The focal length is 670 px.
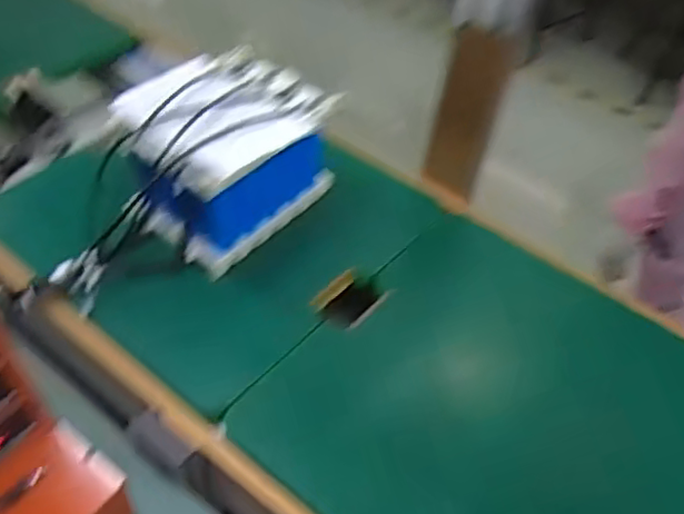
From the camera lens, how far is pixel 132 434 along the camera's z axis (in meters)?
0.734

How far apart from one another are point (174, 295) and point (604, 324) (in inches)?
22.22

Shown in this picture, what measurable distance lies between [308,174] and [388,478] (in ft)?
1.421

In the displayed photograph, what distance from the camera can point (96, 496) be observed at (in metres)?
0.662

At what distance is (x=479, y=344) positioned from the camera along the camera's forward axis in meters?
0.901

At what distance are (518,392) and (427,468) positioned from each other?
157 mm

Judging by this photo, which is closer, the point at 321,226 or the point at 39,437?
the point at 39,437

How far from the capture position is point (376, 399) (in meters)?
0.889

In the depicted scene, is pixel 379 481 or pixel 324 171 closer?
pixel 379 481

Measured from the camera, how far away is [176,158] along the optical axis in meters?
0.793

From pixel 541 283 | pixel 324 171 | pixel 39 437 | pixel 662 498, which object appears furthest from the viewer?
pixel 324 171

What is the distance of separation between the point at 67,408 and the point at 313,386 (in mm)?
333

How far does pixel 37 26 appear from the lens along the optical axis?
1512 mm

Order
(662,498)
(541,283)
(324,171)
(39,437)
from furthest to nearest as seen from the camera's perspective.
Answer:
(324,171) > (541,283) > (662,498) > (39,437)

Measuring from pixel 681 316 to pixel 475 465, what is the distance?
438 millimetres

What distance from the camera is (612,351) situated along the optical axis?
866 millimetres

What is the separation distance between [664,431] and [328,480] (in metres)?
0.419

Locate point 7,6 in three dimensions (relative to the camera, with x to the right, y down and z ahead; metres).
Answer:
(-0.742, -0.551, 1.507)

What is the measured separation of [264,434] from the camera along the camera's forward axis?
838mm

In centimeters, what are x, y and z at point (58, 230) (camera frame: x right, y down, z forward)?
(-38.5, -3.5, 89.9)

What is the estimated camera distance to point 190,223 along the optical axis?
88.4 centimetres

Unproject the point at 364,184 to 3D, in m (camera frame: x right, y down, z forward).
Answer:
(0.032, -0.108, 1.029)
